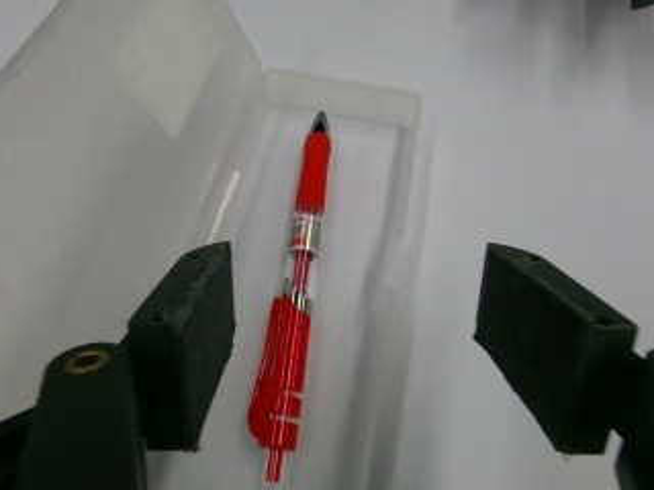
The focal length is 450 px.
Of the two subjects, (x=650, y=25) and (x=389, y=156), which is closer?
(x=389, y=156)

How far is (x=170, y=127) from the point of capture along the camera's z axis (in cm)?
15.8

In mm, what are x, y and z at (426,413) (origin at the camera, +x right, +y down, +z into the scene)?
(33, 57, 149)

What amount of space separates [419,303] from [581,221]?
8.2cm

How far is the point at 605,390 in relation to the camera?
0.238ft

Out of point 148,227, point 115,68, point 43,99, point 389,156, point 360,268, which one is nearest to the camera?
point 43,99

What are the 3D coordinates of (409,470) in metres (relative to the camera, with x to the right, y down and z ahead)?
(0.026, 0.072, 0.140)

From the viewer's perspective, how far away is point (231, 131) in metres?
0.200

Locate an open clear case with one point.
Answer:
(377,235)

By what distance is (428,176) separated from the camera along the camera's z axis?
198mm

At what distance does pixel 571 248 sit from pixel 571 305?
0.402 ft

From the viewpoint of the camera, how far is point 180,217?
6.86 inches

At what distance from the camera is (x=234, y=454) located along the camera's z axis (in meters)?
0.140

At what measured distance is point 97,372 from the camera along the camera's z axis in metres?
0.062

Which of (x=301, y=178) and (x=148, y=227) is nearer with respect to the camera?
(x=148, y=227)

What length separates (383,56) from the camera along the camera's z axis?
23.7cm

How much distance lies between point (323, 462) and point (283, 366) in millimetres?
33

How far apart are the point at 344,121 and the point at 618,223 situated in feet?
0.419
